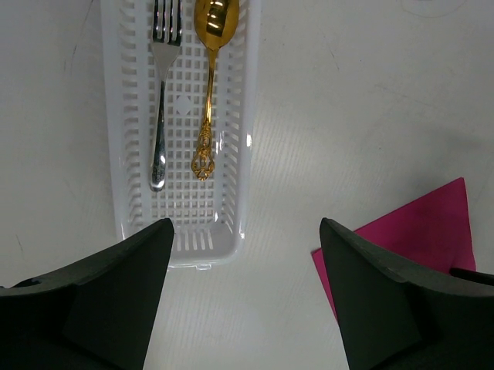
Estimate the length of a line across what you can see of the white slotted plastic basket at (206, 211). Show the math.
Physical span ≈ 18.1 cm
Opposite edges: (181, 50), (181, 266)
Span in the image = 266 - 50 = 216 px
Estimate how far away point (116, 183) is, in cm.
23.4
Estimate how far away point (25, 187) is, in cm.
25.3
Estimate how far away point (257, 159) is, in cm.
29.0
